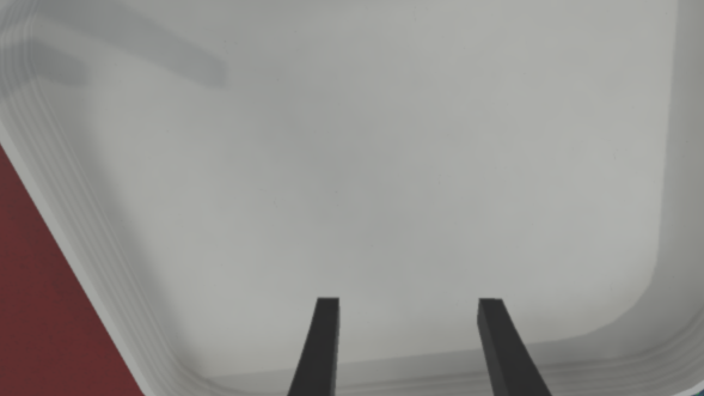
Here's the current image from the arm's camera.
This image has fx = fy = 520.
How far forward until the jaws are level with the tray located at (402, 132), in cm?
Roughly 6.3 cm.
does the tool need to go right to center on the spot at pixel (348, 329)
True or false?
False.
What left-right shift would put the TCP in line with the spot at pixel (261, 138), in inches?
Left 2.0 in.
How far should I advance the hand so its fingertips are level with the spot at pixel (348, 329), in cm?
Roughly 6.9 cm.
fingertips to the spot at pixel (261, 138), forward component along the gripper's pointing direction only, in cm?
Roughly 6.4 cm.
